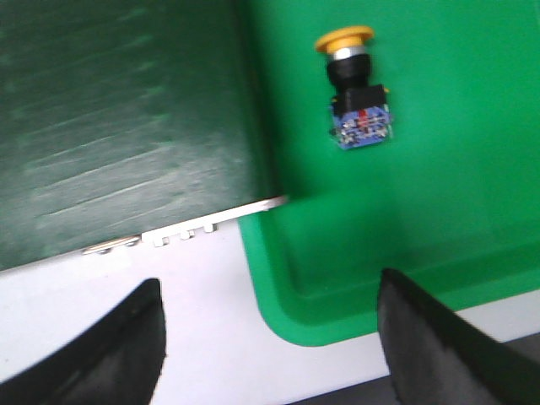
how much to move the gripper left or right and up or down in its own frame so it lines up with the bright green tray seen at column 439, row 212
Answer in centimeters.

12 centimeters to the right / 4 centimeters down

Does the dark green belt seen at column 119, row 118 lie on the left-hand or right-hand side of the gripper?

Left

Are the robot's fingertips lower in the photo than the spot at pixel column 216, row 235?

Yes

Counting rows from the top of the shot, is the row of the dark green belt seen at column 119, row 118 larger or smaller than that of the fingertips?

Smaller

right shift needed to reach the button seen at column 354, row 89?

Yes

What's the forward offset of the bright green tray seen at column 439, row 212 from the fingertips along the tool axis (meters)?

About 0.17 meters

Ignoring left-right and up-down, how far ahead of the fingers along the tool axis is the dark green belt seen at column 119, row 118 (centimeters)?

About 13 centimeters

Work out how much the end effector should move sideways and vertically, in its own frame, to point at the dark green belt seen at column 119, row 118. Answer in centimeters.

8 centimeters to the left / 3 centimeters up

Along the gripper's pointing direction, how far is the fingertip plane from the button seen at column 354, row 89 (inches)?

About 7 inches

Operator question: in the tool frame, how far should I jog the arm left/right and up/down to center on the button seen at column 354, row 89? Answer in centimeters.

6 centimeters to the right / 4 centimeters up

